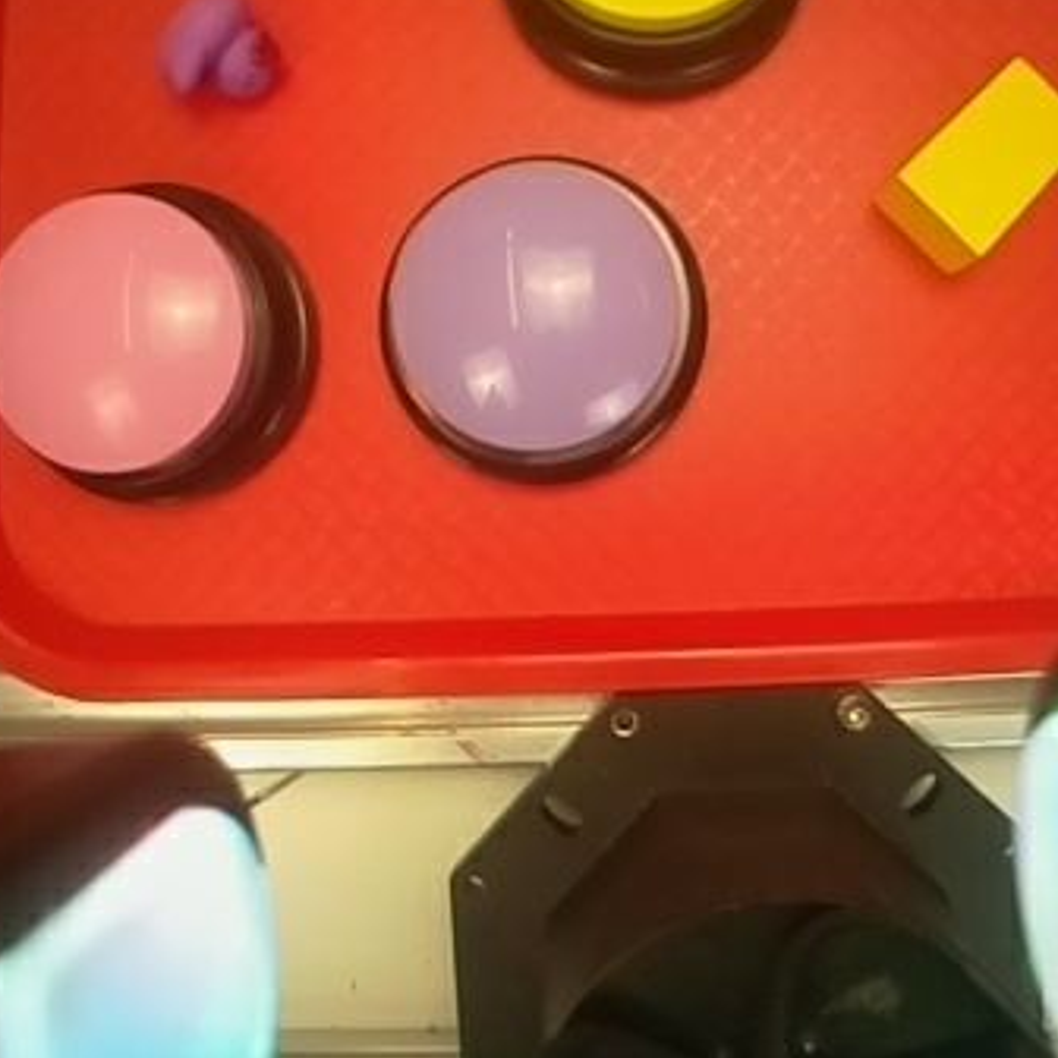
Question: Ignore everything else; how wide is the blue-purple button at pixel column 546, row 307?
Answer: Approx. 7.4 centimeters.

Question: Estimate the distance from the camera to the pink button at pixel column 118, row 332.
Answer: Approx. 23.9 centimeters.

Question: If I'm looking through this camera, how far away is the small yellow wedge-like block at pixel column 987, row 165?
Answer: Approx. 26.4 centimeters.

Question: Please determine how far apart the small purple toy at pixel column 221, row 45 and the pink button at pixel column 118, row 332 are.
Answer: Approx. 8.4 centimeters.

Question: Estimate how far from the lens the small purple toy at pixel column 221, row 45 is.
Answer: Approx. 26.7 centimeters.

